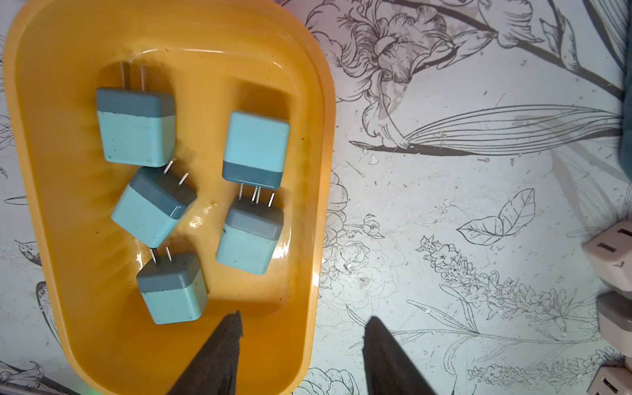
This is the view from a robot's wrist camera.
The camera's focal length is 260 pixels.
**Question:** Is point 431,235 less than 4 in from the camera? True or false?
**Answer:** False

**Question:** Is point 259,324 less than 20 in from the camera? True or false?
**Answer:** True

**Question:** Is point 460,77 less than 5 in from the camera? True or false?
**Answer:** False

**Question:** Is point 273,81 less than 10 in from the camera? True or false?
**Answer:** True

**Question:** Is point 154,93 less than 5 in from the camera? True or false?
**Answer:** False

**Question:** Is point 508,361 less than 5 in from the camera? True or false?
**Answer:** False

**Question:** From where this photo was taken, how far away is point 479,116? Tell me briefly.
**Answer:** 8.0 in or so.

